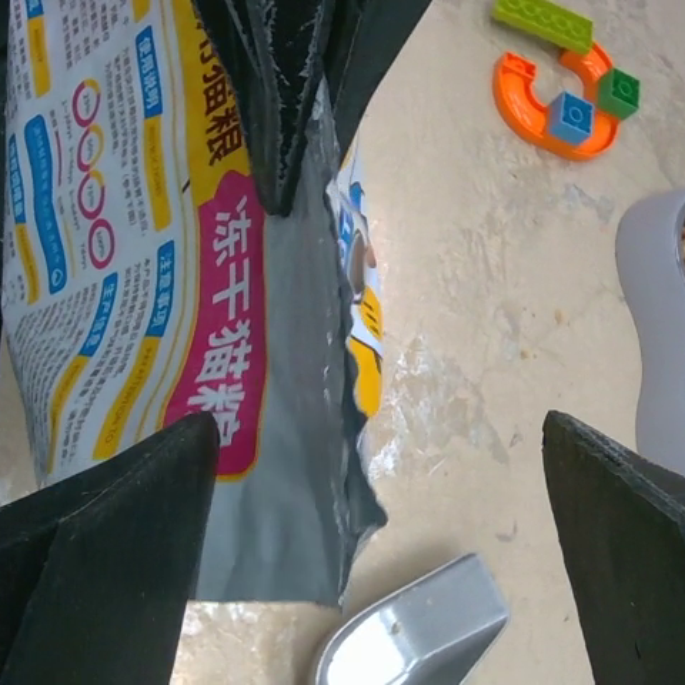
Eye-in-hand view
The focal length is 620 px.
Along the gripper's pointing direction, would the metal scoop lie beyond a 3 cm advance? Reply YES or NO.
YES

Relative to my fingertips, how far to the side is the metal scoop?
Right by 2.3 cm

